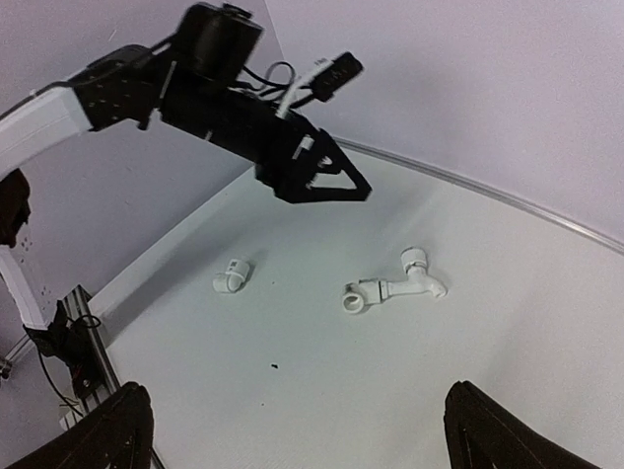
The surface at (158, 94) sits 26 cm from the camera.
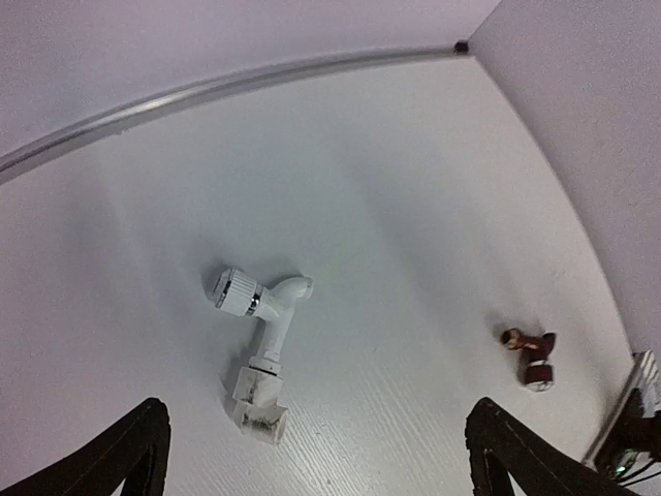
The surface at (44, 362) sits 24 cm from the camera.
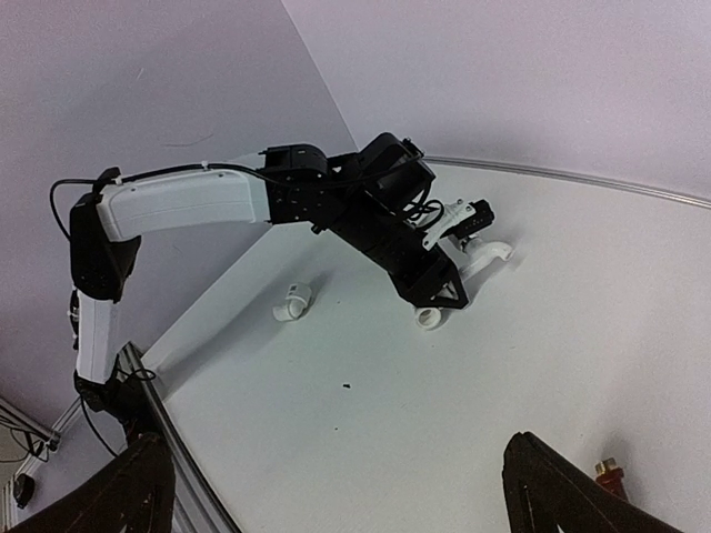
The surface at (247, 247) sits 86 cm from the camera.
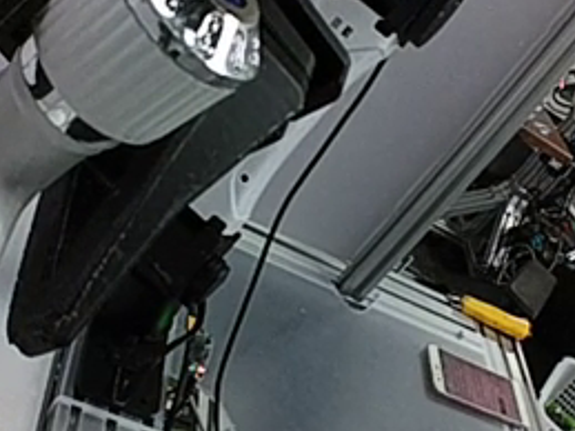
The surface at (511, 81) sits 71 cm from the camera.
